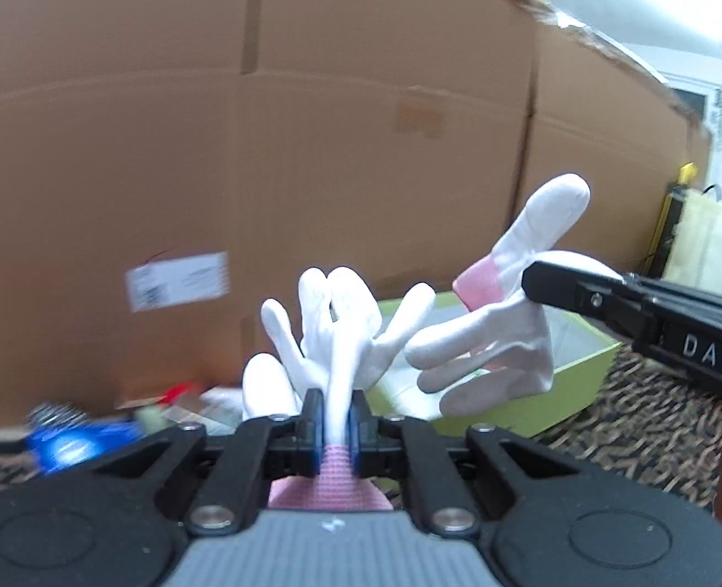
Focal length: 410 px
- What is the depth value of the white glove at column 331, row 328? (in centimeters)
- ~17.0 centimeters
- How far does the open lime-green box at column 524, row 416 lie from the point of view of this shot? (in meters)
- ~0.346 meters
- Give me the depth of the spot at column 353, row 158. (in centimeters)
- ~36.1 centimeters
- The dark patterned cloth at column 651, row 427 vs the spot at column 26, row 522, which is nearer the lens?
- the spot at column 26, row 522
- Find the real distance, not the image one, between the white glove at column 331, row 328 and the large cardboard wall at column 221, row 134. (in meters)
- ~0.209 meters
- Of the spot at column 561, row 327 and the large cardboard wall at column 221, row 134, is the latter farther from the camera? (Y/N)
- N
